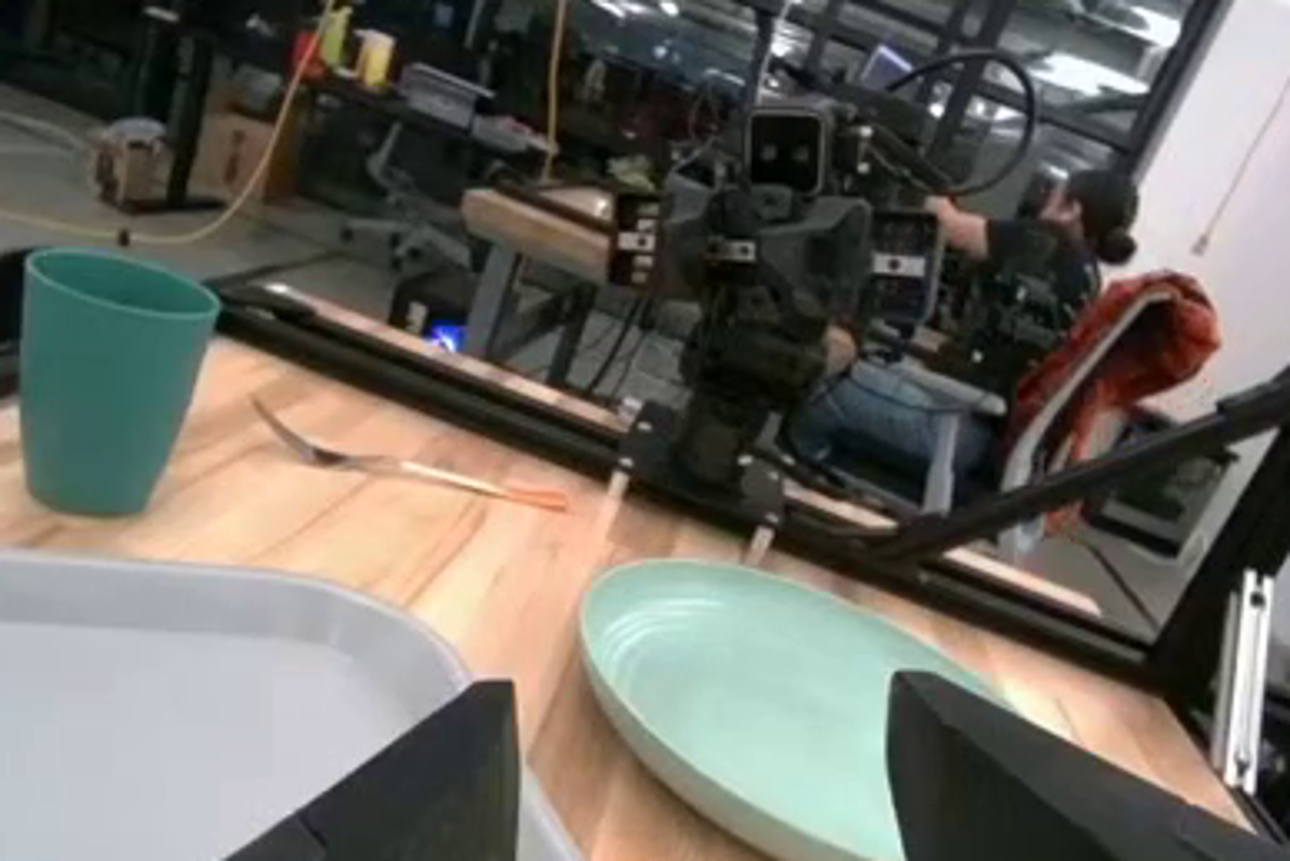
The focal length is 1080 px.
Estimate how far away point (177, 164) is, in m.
4.95
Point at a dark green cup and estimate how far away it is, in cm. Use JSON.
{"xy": [114, 314], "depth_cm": 43.6}
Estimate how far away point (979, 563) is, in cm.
84.9
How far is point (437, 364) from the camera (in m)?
0.84
